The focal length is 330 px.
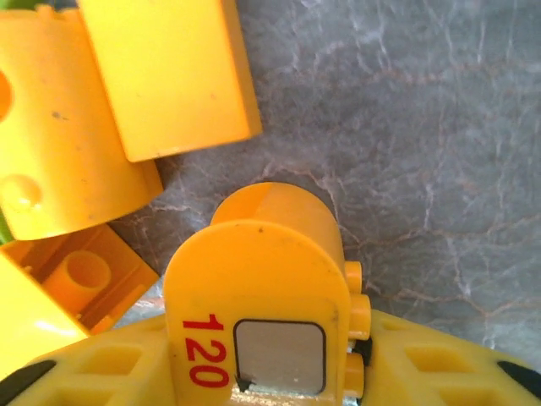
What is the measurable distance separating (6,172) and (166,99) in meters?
0.037

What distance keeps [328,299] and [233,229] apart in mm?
23

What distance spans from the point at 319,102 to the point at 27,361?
0.099m

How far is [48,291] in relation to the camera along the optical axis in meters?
0.077

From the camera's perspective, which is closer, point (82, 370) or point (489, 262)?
point (82, 370)

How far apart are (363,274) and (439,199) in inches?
1.14

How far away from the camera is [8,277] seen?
0.076 m

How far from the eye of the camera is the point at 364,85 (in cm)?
8.0

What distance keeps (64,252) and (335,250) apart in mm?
69

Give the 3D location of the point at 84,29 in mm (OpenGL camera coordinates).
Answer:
(-42, 37, -72)

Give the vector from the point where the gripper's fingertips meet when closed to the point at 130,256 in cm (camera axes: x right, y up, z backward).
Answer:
(-4.5, 1.8, -0.9)

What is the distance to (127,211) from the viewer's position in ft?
0.261

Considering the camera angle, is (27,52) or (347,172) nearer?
(27,52)

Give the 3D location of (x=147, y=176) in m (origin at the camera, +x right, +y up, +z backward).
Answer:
(-0.033, 0.006, -0.087)

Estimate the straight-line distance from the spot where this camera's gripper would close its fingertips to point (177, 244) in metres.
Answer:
0.038

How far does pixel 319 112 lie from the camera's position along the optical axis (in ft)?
0.275

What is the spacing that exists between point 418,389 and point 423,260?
0.137 feet

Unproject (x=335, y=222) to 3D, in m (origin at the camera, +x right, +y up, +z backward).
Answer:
(0.016, -0.006, -0.086)

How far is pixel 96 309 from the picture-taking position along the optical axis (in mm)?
87

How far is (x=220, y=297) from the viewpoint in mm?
68

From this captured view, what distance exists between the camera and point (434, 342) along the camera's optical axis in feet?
0.231

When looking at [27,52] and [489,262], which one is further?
[489,262]

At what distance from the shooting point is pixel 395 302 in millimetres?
95

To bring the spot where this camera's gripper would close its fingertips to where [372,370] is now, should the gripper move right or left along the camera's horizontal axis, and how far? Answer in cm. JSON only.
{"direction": "right", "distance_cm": 2.2}
